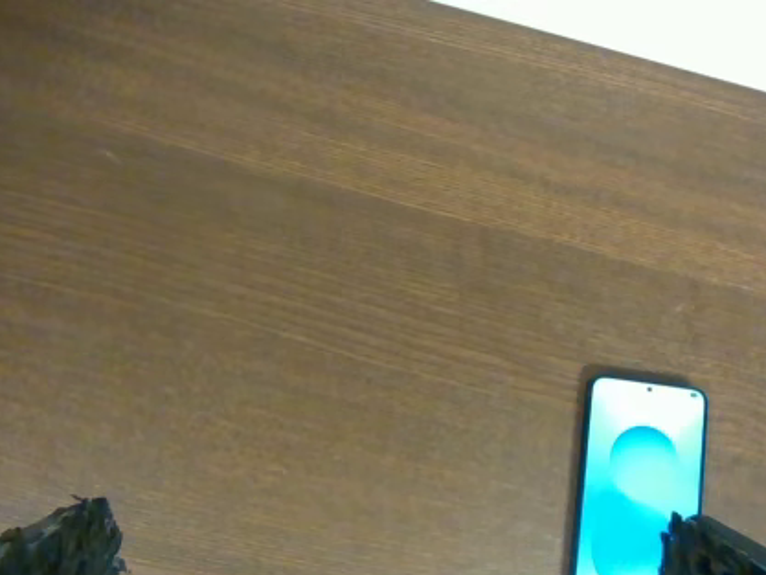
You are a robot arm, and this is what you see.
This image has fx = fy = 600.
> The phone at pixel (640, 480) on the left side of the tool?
no
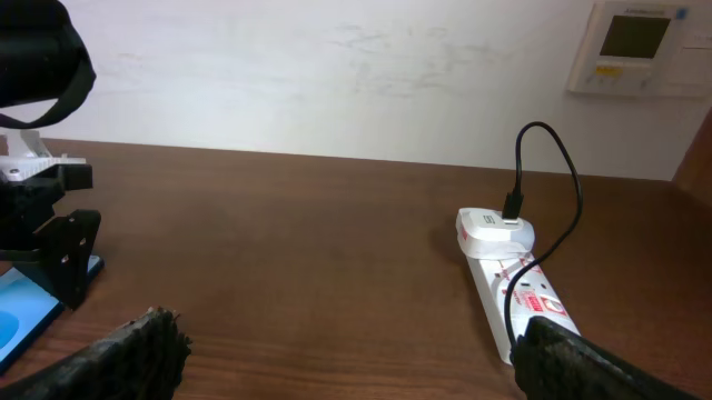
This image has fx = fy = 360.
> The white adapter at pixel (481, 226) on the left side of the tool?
no
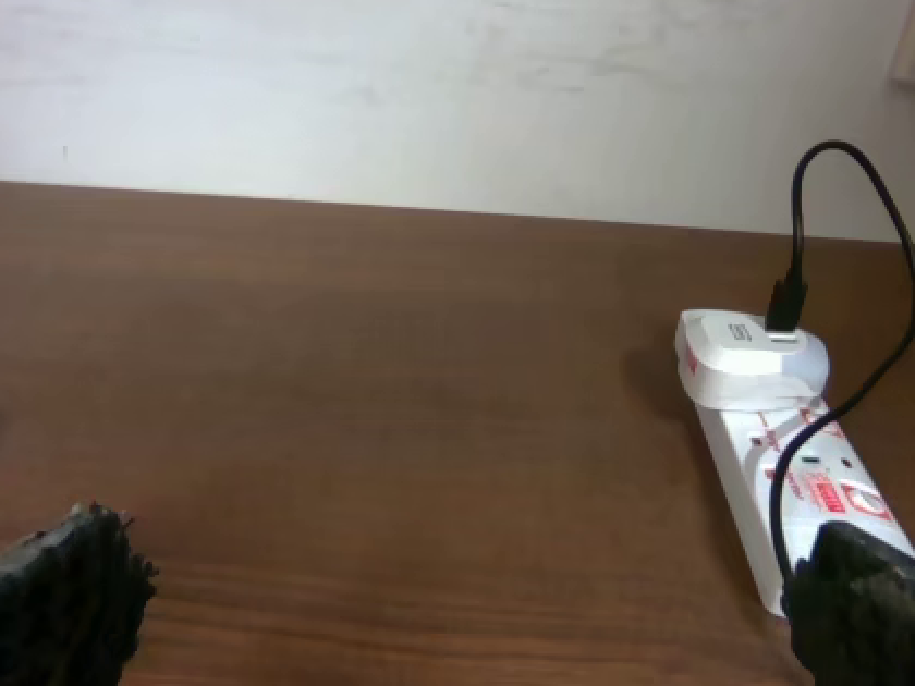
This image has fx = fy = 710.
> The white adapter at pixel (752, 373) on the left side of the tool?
no
